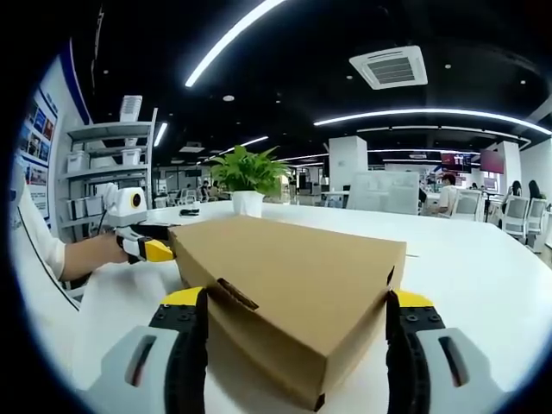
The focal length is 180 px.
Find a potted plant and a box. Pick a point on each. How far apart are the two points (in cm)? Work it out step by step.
Potted plant: at (250, 174), depth: about 73.9 cm
Box: at (297, 292), depth: about 9.3 cm
Offset across the image: about 25.7 cm
Depth offset = 73.9 - 9.3 = 64.6 cm
Total distance = sqrt(offset across the image^2 + depth offset^2) = sqrt(25.7^2 + 64.6^2) = 69.5 cm
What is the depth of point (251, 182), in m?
0.734
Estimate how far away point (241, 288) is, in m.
0.095
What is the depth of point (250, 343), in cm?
8.5
